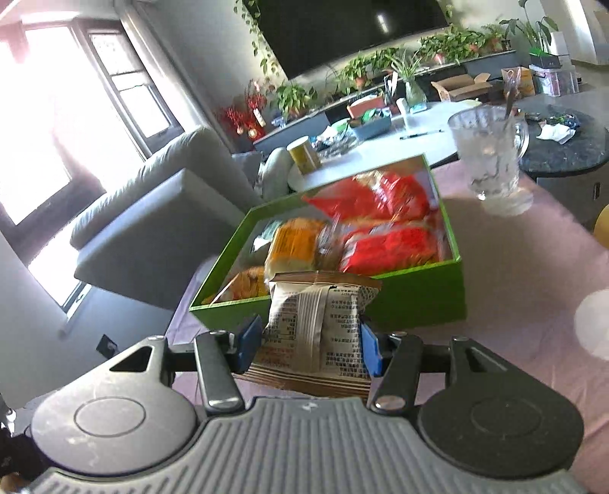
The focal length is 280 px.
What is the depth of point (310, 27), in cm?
182.5
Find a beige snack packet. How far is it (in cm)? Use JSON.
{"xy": [311, 333], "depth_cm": 12.5}
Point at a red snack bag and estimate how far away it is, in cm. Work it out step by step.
Pixel: (390, 247)
Edge pixels: (342, 258), (436, 237)
Size in pixels = sqrt((436 - 342)^2 + (258 - 237)^2) = 96 px
Physical size ≈ 8.9 cm
Depth = focal length * physical size / size in pixels = 280 * 8.9 / 96 = 26.0 cm
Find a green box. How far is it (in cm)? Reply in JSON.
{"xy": [423, 295], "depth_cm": 20.2}
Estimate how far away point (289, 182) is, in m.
0.998
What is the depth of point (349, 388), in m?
0.112
